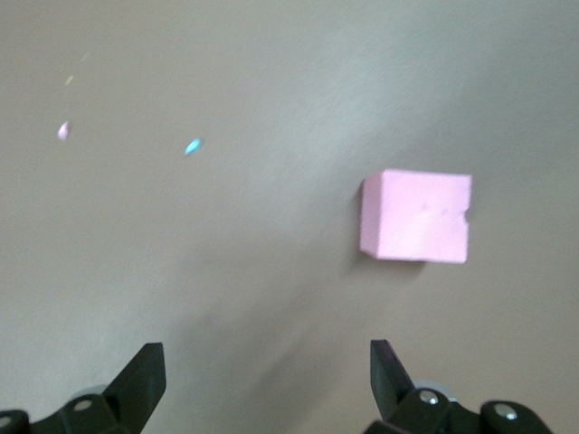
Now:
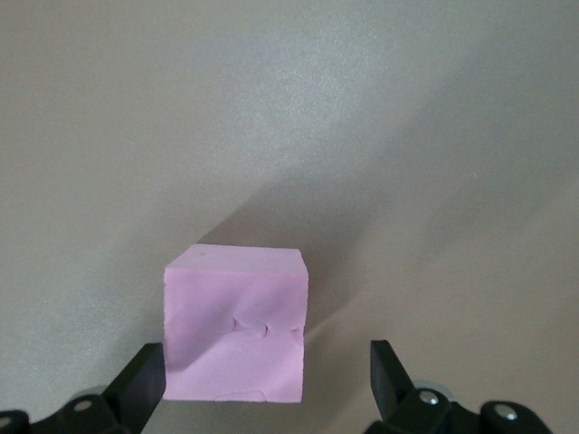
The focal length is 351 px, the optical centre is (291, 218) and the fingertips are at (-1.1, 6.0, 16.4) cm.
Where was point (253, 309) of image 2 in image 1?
[436, 197]
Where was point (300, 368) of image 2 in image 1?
[466, 237]
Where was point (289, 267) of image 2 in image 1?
[459, 175]
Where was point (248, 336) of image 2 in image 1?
[433, 215]
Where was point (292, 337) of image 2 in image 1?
[461, 216]
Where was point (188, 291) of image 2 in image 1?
[396, 185]
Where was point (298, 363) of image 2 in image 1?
[465, 234]
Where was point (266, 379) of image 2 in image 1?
[443, 243]
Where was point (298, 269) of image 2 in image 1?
[464, 176]
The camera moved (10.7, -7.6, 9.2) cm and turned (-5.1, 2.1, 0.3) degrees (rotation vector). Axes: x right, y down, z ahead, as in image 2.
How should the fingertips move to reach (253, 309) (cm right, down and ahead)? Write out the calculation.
Same point in image 1: (436, 197)
Lens distortion: small
Without the rotation = (436, 197) rotated by (5.1, -2.1, -0.3) degrees = (422, 165)
Parallax in x = 422 - 253 = 169 px
Pixels from centre = 422 - 291 = 131 px
Depth = (focal length · move right - pixels from centre · move ahead) / parallax = (351 · 10.7 - 131 · 9.2) / 169 = (3755.7 - 1205.2) / 169 = 2550.5 / 169 = 15.1 cm
Right of the camera = (x - centre x) · depth / focal length = (253 - 291) · 15.1 / 351 = -1.6 cm
Down from the camera = (y - centre y) · depth / focal length = (309 - 218) · 15.1 / 351 = 3.9 cm
From the fingertips = (right, down, depth) - fingertips = (-1.6, 3.9, 15.1) - (-1.1, 6.0, 16.4) = (-0.5, -2.1, -1.3) cm
Between the fingers? no
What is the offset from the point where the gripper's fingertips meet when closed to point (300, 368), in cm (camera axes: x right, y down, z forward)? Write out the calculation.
Same point in image 1: (466, 237)
Lens distortion: small
Without the rotation = (466, 237) rotated by (5.1, -2.1, -0.3) degrees = (450, 205)
Parallax in y = 205 - 368 = -163 px
Pixels from centre = 205 - 218 = -13 px
Depth = (focal length · move down - pixels from centre · move ahead) / parallax = (351 · (-7.6) - (-13) · 9.2) / (-163) = (-2667.6 - (-119.6)) / (-163) = -2548 / (-163) = 15.6 cm
Right of the camera = (x - centre x) · depth / focal length = (300 - 291) · 15.6 / 351 = 0.4 cm
Down from the camera = (y - centre y) · depth / focal length = (368 - 218) · 15.6 / 351 = 6.7 cm
From the fingertips = (right, down, depth) - fingertips = (0.4, 6.7, 15.6) - (-1.1, 6.0, 16.4) = (1.5, 0.7, -0.8) cm
Between the fingers? yes
